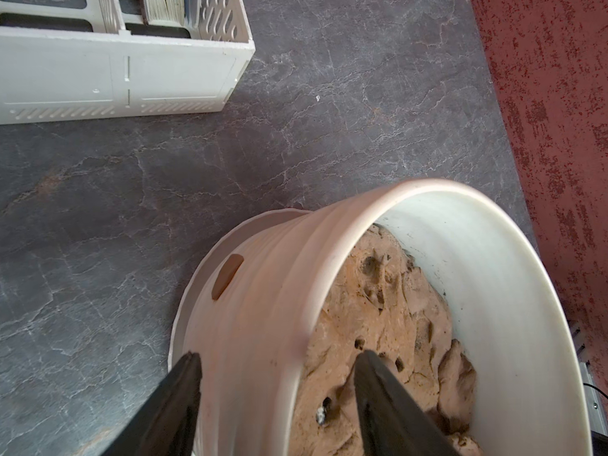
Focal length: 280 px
Operator: Tell me whether the ceramic pot at (238, 292) sits left of the fingers.
Robot: Yes.
Operator: Report the depth value at the ceramic pot at (238, 292). Use cm.
Robot: 13.6 centimeters, roughly.
